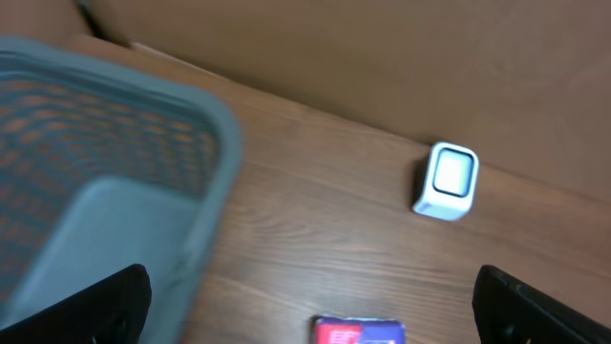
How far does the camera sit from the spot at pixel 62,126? 39.4 cm.
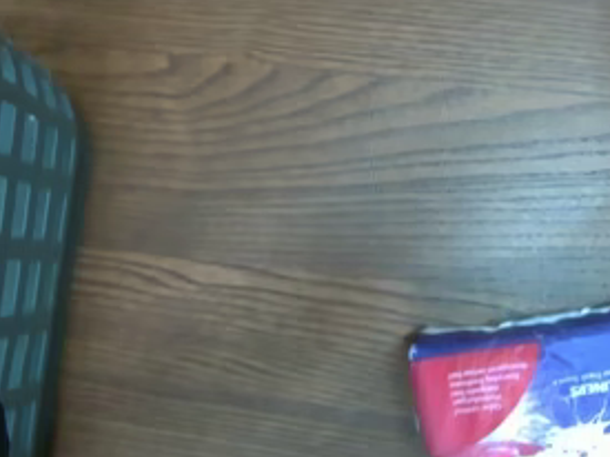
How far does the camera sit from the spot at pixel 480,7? 42.0 cm.
